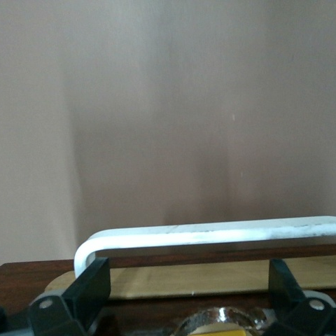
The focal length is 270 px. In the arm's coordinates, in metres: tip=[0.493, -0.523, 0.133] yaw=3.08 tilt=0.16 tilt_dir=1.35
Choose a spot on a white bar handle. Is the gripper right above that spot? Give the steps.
White bar handle: at (218, 234)
Spot straight below the gripper: (194, 242)
Gap right in the picture ≈ 0.017 m
Gap up in the picture ≈ 0.025 m
Picture right, in the arm's axes = (cos(yaw), sin(yaw)) = (cos(3.08), sin(3.08)) = (-0.998, 0.062)
Picture up, in the arm's axes = (-sin(yaw), cos(yaw)) = (-0.062, -0.998)
Move = gap right × picture right + gap up × picture up = 0.017 × (-0.998, 0.062) + 0.025 × (-0.062, -0.998) = (-0.019, -0.024) m
New position = tip + move = (0.493, -0.523) + (-0.019, -0.024) = (0.474, -0.547) m
Distance to move = √((-0.019)² + (-0.024)²) = 0.031 m
Lined up (within 0.02 m)? 0.031 ≥ 0.02, so no
